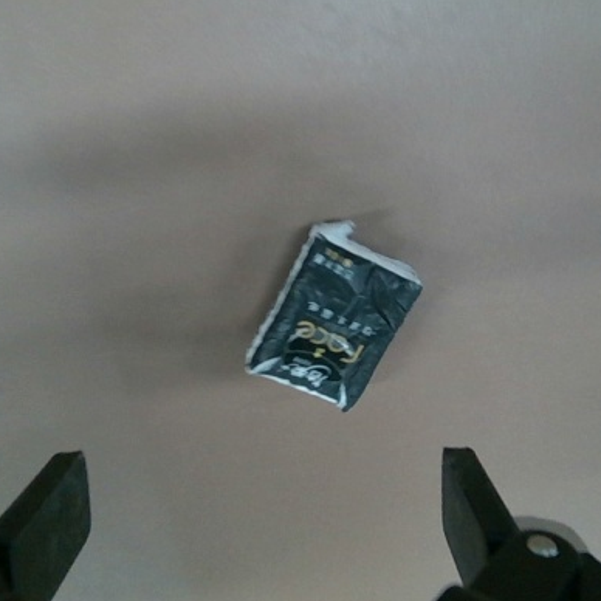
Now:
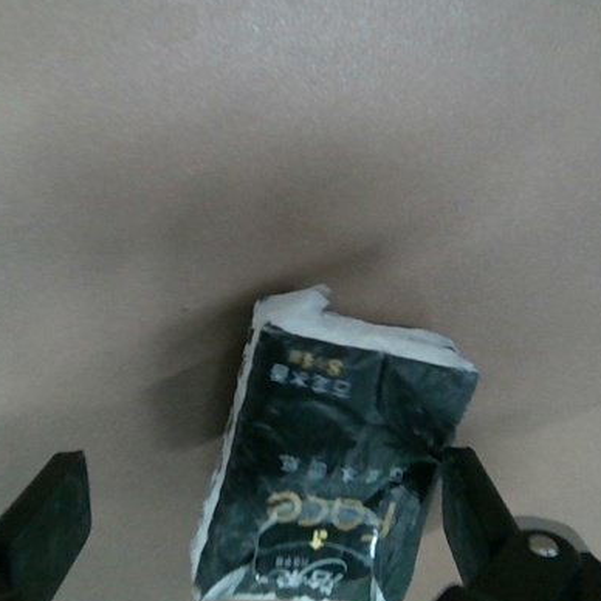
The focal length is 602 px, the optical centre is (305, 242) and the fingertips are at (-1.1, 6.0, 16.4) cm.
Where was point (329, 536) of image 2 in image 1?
[325, 352]
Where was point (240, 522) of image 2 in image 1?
[281, 333]
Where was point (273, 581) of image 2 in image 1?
[289, 370]
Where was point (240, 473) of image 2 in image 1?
[287, 308]
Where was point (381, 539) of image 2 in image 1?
[351, 363]
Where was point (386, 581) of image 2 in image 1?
[349, 387]
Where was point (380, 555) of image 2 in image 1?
[349, 371]
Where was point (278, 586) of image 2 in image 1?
[291, 373]
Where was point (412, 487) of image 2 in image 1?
[374, 341]
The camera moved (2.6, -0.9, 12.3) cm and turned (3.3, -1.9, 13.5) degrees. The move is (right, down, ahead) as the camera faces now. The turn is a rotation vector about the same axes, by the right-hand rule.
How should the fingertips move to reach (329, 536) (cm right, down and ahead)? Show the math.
In image 1: (325, 352)
Lens distortion: small
Without the rotation = (325, 352) rotated by (-3.3, 1.9, -13.5) degrees = (375, 378)
Disparity in y = 378 − 536 = -158 px
Pixels from centre = 378 − 242 = 136 px
Depth = (focal length × move down − pixels from centre × move ahead) / disparity = (602 × (-0.9) − 136 × 12.3) / (-158) = (-541.8 − 1672.8) / (-158) = -2214.6 / (-158) = 14.0 cm
Right of the camera = (x − centre x) × depth / focal length = (329 − 305) × 14.0 / 602 = 0.6 cm
Down from the camera = (y − centre y) × depth / focal length = (536 − 242) × 14.0 / 602 = 6.8 cm
Offset = (right, down, depth) − fingertips = (0.6, 6.8, 14.0) − (-1.1, 6.0, 16.4) = (1.7, 0.8, -2.4) cm
Between the fingers? yes
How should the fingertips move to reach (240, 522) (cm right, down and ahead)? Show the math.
In image 1: (281, 333)
Lens distortion: small
Without the rotation = (281, 333) rotated by (-3.3, 1.9, -13.5) degrees = (327, 369)
Disparity in y = 369 − 522 = -153 px
Pixels from centre = 369 − 242 = 127 px
Depth = (focal length × move down − pixels from centre × move ahead) / disparity = (602 × (-0.9) − 127 × 12.3) / (-153) = (-541.8 − 1562.1) / (-153) = -2103.9 / (-153) = 13.8 cm
Right of the camera = (x − centre x) × depth / focal length = (240 − 305) × 13.8 / 602 = -1.5 cm
Down from the camera = (y − centre y) × depth / focal length = (522 − 242) × 13.8 / 602 = 6.4 cm
Offset = (right, down, depth) − fingertips = (-1.5, 6.4, 13.8) − (-1.1, 6.0, 16.4) = (-0.4, 0.4, -2.6) cm
Between the fingers? maybe
